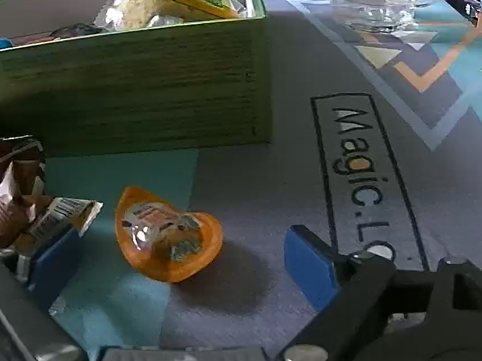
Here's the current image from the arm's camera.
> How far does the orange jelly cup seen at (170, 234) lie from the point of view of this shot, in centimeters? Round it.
14 centimeters
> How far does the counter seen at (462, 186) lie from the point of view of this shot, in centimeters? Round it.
16 centimeters
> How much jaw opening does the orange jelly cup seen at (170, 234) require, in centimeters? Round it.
4 centimeters
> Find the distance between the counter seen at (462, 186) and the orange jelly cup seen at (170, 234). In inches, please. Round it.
5 inches
